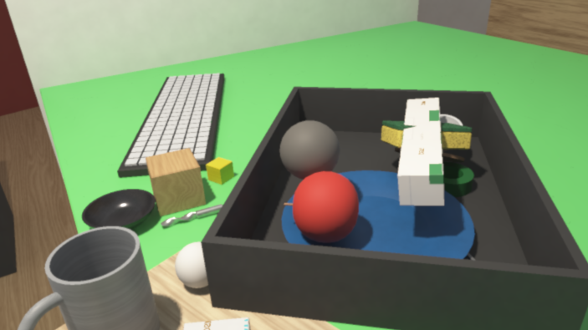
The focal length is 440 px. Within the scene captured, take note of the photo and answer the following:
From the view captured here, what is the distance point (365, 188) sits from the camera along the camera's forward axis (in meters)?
0.555

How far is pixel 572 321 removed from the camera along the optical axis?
0.338m

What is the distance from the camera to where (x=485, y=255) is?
450mm

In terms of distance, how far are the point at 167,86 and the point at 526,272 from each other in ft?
2.567

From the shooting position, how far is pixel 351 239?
47.6 centimetres

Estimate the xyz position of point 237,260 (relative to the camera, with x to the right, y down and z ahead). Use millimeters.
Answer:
(-47, 80, 375)

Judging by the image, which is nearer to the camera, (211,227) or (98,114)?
(211,227)

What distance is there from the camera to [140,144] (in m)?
0.685

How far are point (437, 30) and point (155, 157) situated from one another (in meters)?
1.095

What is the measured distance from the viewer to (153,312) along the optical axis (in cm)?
37.6

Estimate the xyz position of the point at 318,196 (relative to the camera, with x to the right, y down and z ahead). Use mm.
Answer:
(23, 31, 429)

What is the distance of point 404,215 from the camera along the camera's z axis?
1.672 ft

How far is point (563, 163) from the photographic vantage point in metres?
0.612

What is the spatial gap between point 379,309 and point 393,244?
10.7 cm

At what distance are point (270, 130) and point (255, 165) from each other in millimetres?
89

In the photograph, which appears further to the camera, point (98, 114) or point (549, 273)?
point (98, 114)

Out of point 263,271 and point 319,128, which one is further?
point 319,128
